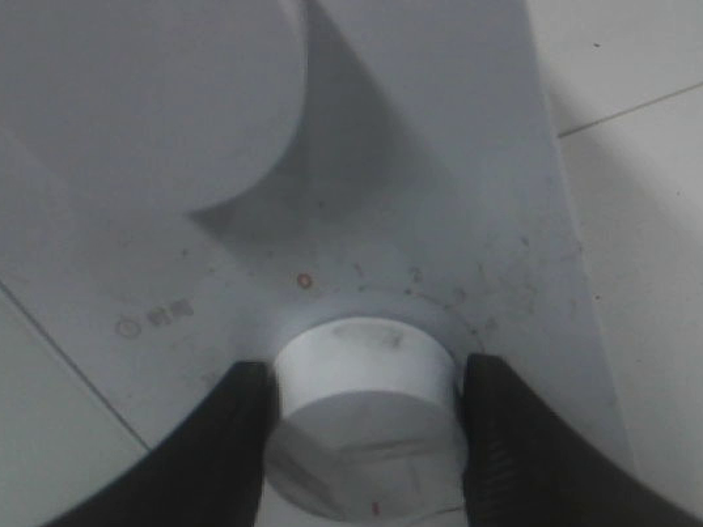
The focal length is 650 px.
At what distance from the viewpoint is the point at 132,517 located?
7.1 centimetres

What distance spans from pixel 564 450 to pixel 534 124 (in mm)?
48

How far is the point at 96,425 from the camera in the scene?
13.0 cm

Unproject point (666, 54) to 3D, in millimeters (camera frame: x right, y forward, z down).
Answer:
(206, 423, -137)

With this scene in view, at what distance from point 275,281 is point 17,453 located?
66 millimetres

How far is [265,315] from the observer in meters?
0.117

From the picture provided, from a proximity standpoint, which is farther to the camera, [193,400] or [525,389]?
[193,400]

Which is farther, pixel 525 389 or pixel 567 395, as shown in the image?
pixel 567 395

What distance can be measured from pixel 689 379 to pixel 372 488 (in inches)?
6.45

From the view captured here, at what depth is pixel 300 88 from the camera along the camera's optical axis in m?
0.077

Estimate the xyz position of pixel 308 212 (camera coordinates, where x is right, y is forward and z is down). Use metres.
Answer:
(-0.007, 0.106, -0.008)

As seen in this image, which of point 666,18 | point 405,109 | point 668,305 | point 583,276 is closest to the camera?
point 405,109

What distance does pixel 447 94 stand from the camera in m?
0.096

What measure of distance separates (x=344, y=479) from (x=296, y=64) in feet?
0.234

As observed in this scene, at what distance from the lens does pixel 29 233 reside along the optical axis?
105mm

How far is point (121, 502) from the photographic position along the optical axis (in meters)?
0.074

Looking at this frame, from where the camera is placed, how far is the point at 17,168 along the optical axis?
0.098 m

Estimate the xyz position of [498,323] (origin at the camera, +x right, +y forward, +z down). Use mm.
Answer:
(27, 123, 11)

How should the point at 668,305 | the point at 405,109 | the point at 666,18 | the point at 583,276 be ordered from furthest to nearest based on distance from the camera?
the point at 666,18 > the point at 668,305 > the point at 583,276 > the point at 405,109

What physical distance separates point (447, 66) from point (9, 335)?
8.7 centimetres

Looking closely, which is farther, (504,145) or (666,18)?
(666,18)

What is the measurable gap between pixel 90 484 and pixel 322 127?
0.093 m

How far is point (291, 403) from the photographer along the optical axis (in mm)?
109
